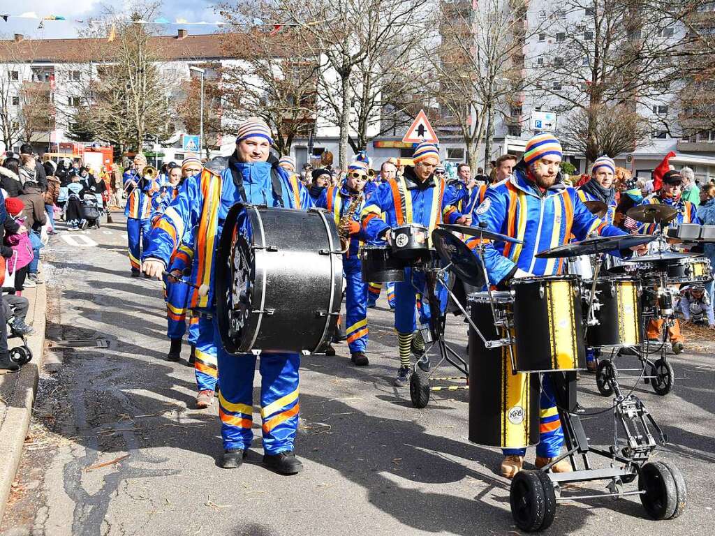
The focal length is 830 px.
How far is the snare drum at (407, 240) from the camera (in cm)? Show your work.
Edges: (390, 243), (429, 243)
True size ≈ 29.7 cm
Size in pixels = 429 − 390 = 39 px
Distance from the camera = focal length × true size / size in pixels = 830 × 29.7 / 39 = 632.1 cm
